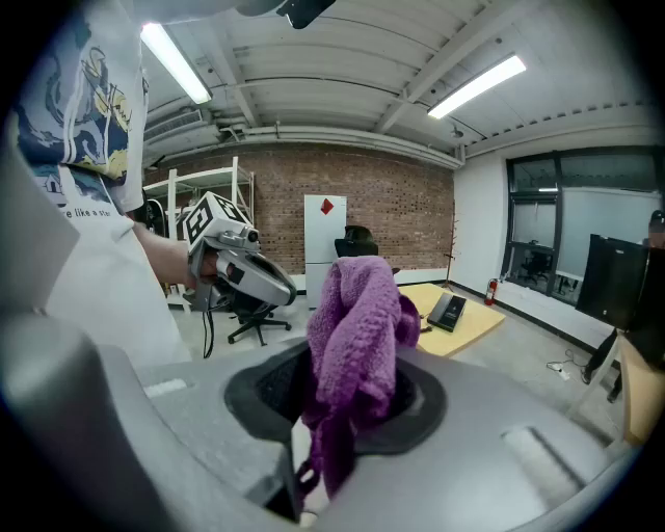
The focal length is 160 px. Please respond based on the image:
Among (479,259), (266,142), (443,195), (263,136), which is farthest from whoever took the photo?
(443,195)

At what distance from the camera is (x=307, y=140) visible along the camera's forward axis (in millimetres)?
1897

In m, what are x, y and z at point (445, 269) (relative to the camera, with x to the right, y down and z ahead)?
(2.273, 0.135, 2.949)

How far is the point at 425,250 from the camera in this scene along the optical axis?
9.027 ft

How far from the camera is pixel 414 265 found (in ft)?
9.05

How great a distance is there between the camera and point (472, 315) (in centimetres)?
61.1

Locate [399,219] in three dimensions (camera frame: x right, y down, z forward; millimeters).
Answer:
(1057, -736, 2525)

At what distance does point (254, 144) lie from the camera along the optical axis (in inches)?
73.87

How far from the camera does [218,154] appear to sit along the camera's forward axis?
5.869 feet

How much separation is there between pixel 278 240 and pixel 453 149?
3602 millimetres

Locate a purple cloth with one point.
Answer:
[356,333]

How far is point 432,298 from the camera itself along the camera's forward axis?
83.5cm

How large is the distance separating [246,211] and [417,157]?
287.4 cm

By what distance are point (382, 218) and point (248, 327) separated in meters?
2.38

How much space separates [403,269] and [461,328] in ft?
7.60

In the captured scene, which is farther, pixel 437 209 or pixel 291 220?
pixel 437 209

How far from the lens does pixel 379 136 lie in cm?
183.5

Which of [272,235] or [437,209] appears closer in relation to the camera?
[272,235]
